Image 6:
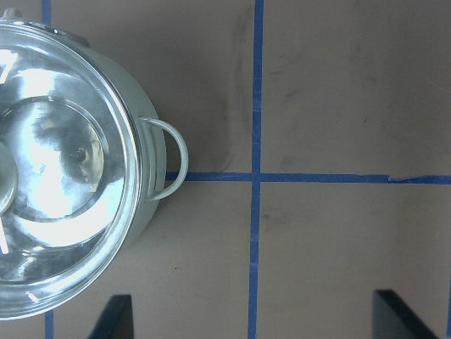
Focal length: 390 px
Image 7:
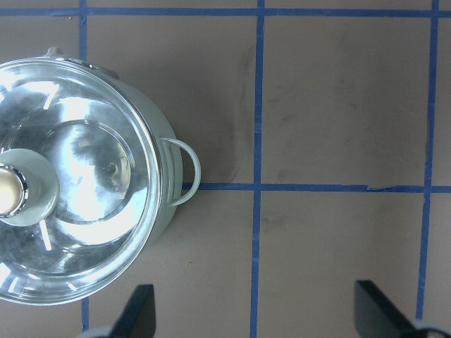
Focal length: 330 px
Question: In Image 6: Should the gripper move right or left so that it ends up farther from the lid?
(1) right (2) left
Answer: 1

